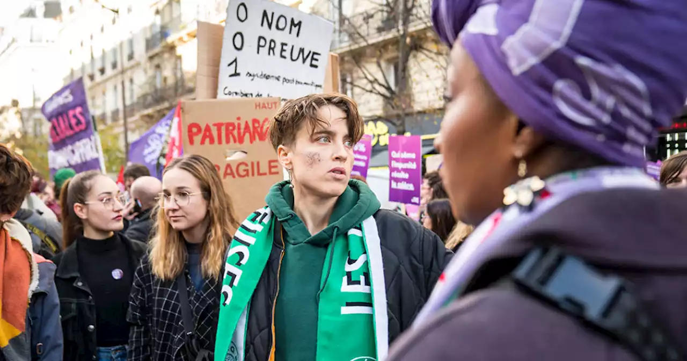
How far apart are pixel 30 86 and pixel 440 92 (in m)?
59.3

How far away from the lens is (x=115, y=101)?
44.4 meters

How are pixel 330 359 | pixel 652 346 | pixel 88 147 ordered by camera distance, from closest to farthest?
pixel 652 346, pixel 330 359, pixel 88 147

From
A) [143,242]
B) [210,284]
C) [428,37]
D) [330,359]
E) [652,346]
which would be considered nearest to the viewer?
[652,346]

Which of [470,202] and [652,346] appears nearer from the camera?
[652,346]

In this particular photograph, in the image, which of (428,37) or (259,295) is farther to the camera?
(428,37)

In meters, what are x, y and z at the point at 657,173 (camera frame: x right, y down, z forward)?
(2.33, -0.05, 4.79)

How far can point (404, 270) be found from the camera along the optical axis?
230cm

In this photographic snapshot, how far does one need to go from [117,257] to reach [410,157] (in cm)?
499

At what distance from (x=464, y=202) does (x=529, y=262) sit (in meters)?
0.24

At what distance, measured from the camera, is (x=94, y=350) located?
369cm

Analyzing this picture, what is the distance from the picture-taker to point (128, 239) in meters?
4.25

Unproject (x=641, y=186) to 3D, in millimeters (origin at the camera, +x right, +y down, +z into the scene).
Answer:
(358, 7, 776)

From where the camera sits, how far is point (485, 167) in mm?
882

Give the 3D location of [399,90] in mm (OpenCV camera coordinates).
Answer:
(1411, -2283, 16406)

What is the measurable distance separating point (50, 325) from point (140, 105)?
36.9m

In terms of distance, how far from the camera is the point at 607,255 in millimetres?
675

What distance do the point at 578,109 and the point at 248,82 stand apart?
4.08 meters

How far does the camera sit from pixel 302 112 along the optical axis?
2.53 metres

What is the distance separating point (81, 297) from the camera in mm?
3773

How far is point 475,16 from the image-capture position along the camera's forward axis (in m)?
0.88

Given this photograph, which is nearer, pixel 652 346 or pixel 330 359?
pixel 652 346

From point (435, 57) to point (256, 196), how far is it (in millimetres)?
14987
